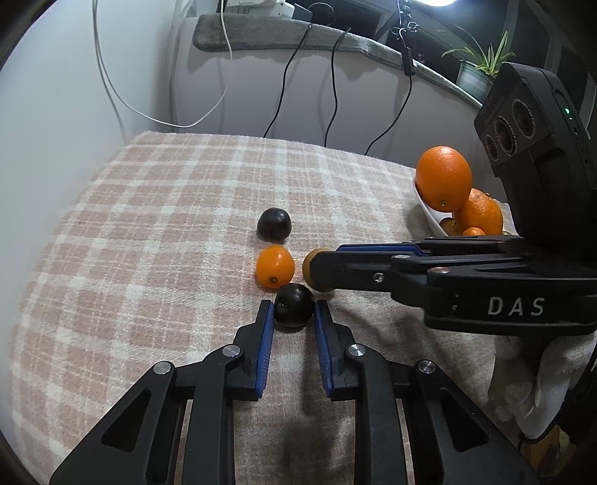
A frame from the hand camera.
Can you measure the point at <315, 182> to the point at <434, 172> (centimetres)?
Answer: 12.2
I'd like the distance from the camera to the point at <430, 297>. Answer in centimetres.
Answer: 6.1
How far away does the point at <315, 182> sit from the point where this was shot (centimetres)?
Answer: 22.8
